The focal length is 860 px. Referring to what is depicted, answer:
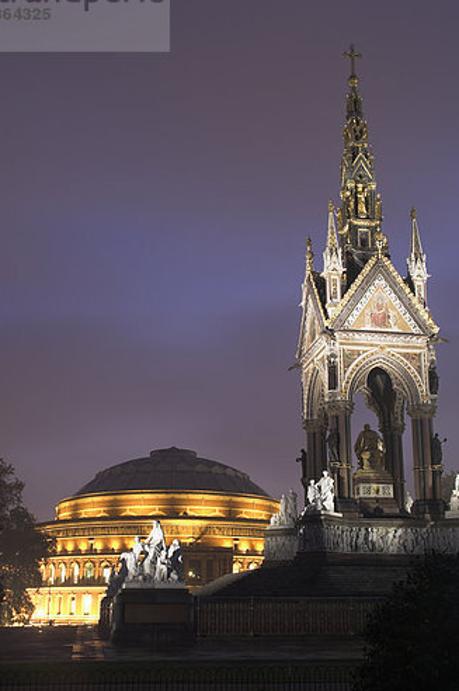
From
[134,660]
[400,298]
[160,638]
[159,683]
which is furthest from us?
[400,298]

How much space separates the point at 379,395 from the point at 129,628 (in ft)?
80.3

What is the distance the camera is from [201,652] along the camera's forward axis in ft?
87.6

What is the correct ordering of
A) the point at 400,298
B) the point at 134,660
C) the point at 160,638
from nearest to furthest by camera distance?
the point at 134,660, the point at 160,638, the point at 400,298

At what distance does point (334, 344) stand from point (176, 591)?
18.6 meters

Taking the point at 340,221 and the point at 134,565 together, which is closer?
the point at 134,565

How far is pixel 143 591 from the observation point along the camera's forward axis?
30.5m

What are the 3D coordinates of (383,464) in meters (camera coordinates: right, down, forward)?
(8.49, 6.52, 47.04)

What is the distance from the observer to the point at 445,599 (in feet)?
42.4

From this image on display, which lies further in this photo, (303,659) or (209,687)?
(303,659)

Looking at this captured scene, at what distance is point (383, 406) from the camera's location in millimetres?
49585

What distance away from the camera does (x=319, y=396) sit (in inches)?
1924

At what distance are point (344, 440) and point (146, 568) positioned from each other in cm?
1487

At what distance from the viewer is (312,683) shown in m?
18.5

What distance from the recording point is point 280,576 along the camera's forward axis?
121ft

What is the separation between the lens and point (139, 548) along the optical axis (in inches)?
1306

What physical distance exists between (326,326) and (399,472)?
31.7 ft

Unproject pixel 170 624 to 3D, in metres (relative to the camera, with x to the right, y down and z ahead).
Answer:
(-2.07, 9.80, 30.03)

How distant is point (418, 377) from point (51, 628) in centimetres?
2594

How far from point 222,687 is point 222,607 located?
43.0 feet

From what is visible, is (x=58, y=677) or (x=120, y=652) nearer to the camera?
(x=58, y=677)

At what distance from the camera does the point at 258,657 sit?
23977 mm

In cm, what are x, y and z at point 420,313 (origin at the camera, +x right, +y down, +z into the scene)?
(1035, -171, 4659)
